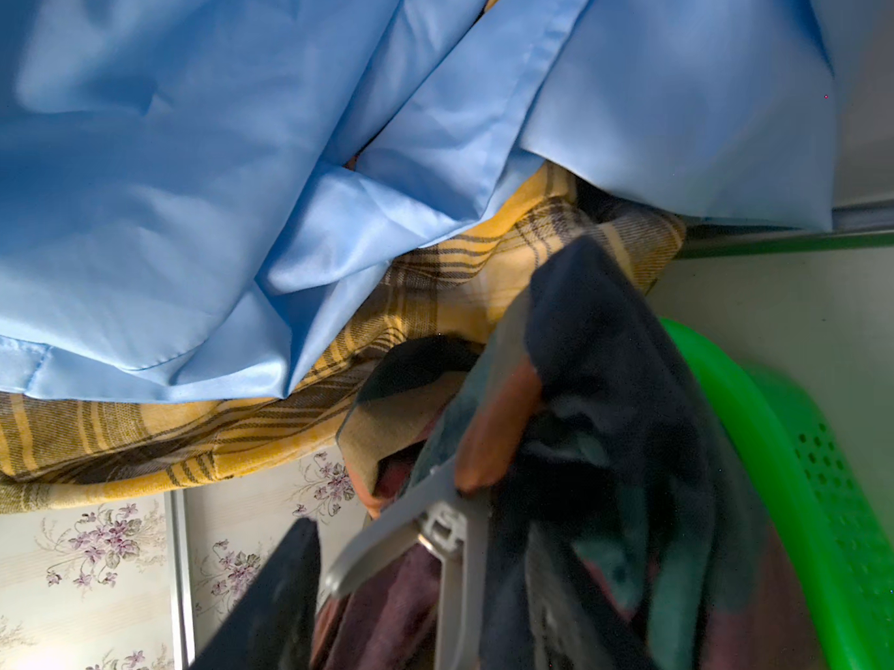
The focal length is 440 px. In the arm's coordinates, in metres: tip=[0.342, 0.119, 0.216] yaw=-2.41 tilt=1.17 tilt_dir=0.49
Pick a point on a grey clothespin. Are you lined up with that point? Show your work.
Grey clothespin: pixel (433, 517)
Spot straight below the gripper: (759, 431)
Gap right in the picture ≈ 0.001 m
Gap up in the picture ≈ 0.006 m, after correcting for the viewing angle (in raw pixels, the point is below the landing spot)
Picture right, in the arm's axes = (cos(yaw), sin(yaw)) = (cos(-2.41), sin(-2.41)) = (-0.744, -0.668)
Picture up, in the arm's axes = (-sin(yaw), cos(yaw)) = (0.668, -0.744)
Move = gap right × picture right + gap up × picture up = 0.001 × (-0.744, -0.668) + 0.006 × (0.668, -0.744) = (0.003, -0.005) m
Target = tip + move = (0.342, 0.119) + (0.003, -0.005) = (0.345, 0.114) m
Distance to move = √(0.003² + (-0.005)²) = 0.006 m
Lined up (within 0.02 m)? 0.006 < 0.02, so yes
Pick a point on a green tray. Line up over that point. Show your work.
Green tray: pixel (881, 645)
Spot straight below the gripper: (759, 431)
Gap right in the picture ≈ 0.034 m
Gap up in the picture ≈ -0.048 m
Picture right, in the arm's axes = (cos(yaw), sin(yaw)) = (cos(-2.41), sin(-2.41)) = (-0.744, -0.668)
Picture up, in the arm's axes = (-sin(yaw), cos(yaw)) = (0.668, -0.744)
Move = gap right × picture right + gap up × picture up = 0.034 × (-0.744, -0.668) + (-0.048) × (0.668, -0.744) = (-0.057, 0.013) m
Target = tip + move = (0.342, 0.119) + (-0.057, 0.013) = (0.285, 0.132) m
Distance to move = √((-0.057)² + 0.013²) = 0.058 m
Lined up to begin with (within 0.02 m)? 0.058 ≥ 0.02, so no
